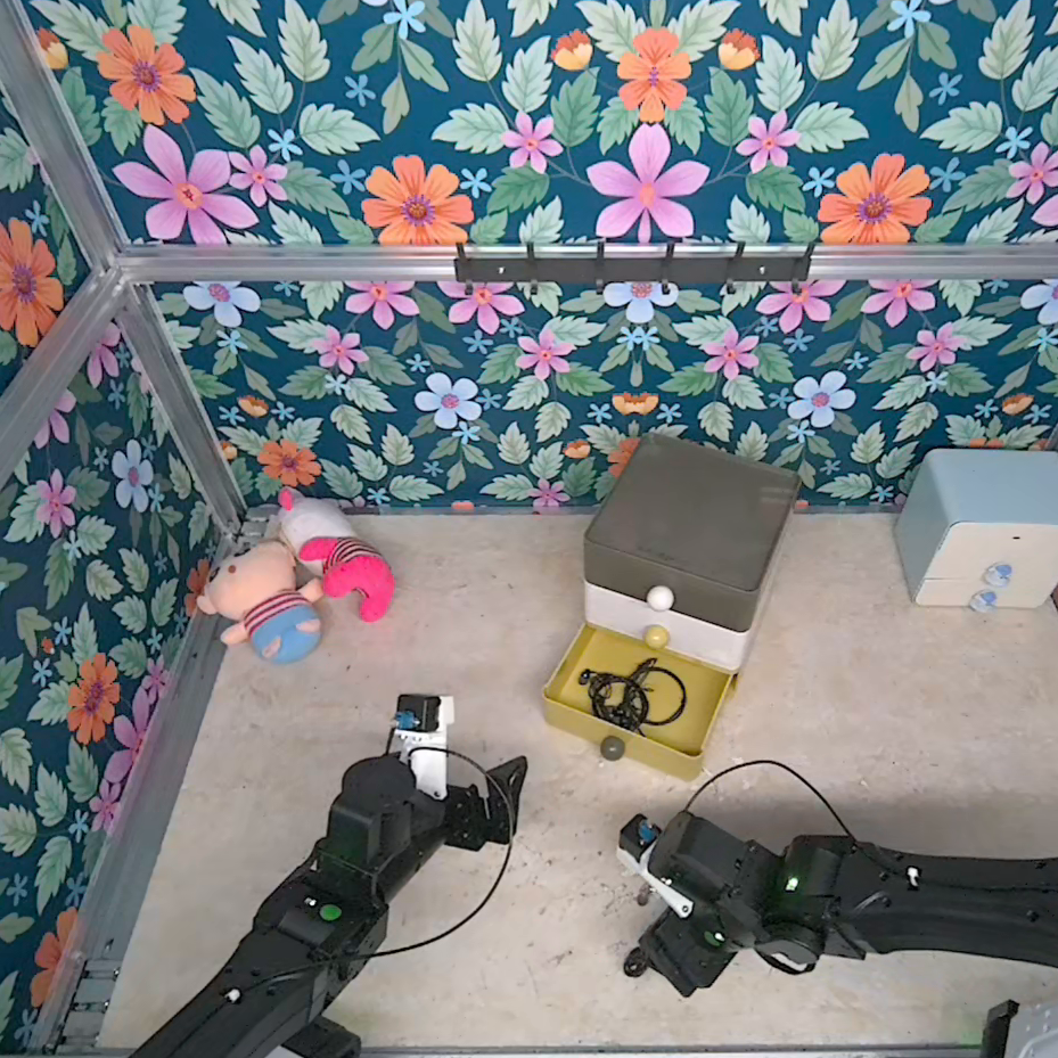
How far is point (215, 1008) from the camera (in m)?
0.528
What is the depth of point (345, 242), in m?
0.945
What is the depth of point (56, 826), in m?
0.885
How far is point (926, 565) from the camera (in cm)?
105.7
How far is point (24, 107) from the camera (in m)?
0.809
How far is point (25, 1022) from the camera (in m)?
0.835
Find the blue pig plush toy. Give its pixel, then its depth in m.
(254, 582), 1.053 m
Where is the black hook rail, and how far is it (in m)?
(597, 271), 0.936 m
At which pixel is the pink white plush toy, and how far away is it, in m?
(325, 539), 1.066 m
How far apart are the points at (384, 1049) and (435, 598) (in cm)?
54.6
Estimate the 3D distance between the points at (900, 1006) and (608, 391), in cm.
78.8
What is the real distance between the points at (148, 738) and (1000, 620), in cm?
111.2
